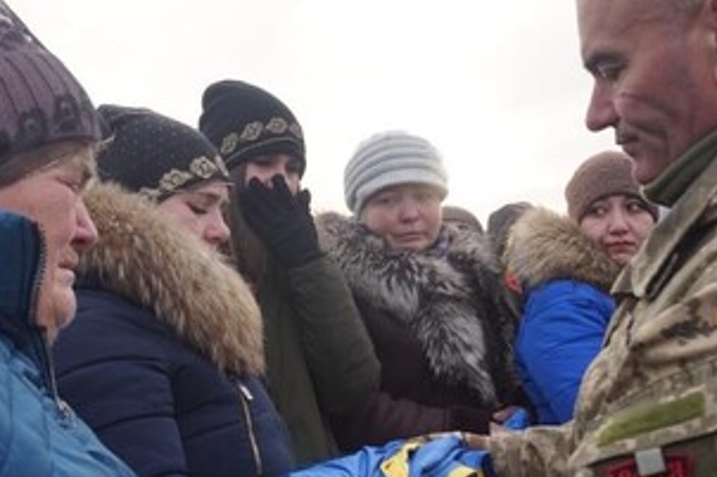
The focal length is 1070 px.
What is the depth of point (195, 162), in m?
1.690
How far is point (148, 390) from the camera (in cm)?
124.9
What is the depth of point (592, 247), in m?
2.119
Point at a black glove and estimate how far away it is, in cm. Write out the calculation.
Location: (281, 221)
Edges: (252, 179), (307, 262)
Size in the image = √((307 − 252)² + (262 − 179)²) = 100 px
Physical size ≈ 17.7 cm
Depth = focal length × physical size / size in the image = 1070 × 17.7 / 100 = 189.4 cm
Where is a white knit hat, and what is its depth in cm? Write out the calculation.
Location: (390, 167)
Edges: (345, 179), (440, 153)
Size in the image = √((440 − 345)² + (179 − 153)²) = 98 px
Physical size ≈ 20.5 cm
Depth = focal length × physical size / size in the image = 1070 × 20.5 / 98 = 223.8 cm
